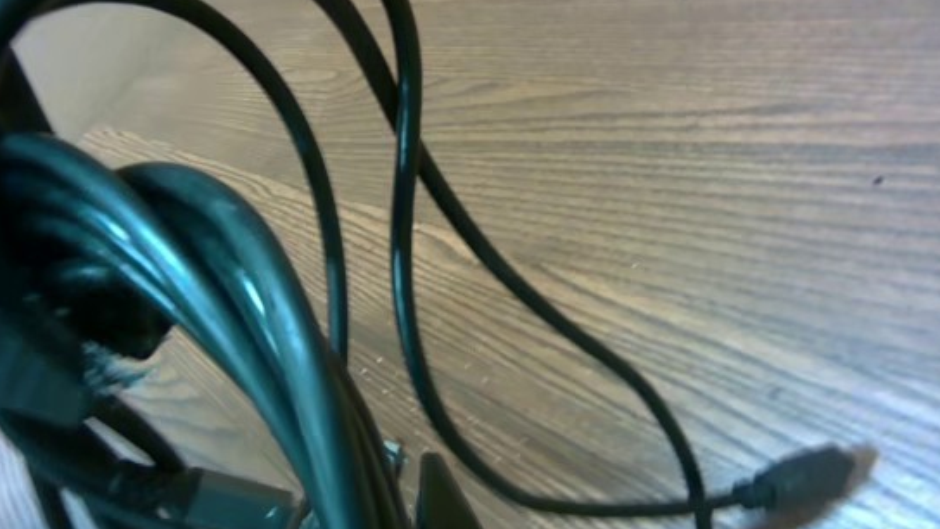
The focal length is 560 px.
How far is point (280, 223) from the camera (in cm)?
42.5
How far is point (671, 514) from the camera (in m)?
0.201
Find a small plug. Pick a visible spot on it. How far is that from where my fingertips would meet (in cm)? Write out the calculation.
Where the fingertips would meet: at (403, 480), depth ≈ 9.5 cm
Small plug: at (802, 483), depth ≈ 17.6 cm
Ahead = object depth − fingertip depth = 17.6 − 9.5 = 8.1 cm
Right of the fingertips ≈ 12.6 cm
Down from the fingertips ≈ 3.1 cm
Total distance = √(ahead² + right² + down²) = √(8.1² + 12.6² + 3.1²) = 15.3 cm
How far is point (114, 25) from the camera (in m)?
0.803
